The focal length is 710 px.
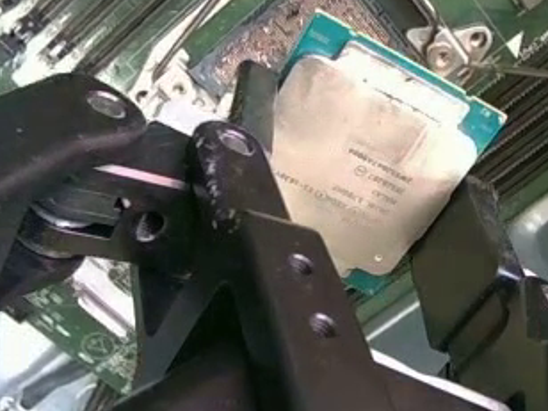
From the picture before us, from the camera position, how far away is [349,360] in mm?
77

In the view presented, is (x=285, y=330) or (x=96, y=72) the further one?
(x=96, y=72)

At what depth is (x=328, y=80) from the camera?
13.8 centimetres

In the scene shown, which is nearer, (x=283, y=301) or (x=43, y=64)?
(x=283, y=301)

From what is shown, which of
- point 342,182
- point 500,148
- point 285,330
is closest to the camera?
point 285,330

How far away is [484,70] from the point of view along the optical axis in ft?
0.752

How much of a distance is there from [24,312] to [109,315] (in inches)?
1.25

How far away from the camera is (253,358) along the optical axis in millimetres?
79

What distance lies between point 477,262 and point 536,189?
12.9cm

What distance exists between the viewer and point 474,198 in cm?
14.5

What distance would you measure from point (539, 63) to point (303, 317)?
0.179 metres

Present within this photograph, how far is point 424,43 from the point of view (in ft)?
0.732

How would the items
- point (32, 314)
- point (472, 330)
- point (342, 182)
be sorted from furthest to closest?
point (32, 314) → point (342, 182) → point (472, 330)

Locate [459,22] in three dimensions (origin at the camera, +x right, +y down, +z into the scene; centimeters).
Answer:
(6.0, -5.9, 22.3)

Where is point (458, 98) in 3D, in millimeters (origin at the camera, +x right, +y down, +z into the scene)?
(38, -22, 141)

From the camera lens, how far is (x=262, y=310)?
0.262 ft

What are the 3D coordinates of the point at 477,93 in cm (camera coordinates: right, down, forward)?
(6.9, -3.8, 23.4)

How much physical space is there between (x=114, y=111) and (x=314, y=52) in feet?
0.151

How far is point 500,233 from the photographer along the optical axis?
137 mm

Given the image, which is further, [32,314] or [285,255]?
[32,314]

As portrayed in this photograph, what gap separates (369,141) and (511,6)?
108mm

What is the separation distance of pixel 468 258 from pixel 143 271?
0.063 m

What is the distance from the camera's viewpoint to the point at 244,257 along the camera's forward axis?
8.7 cm
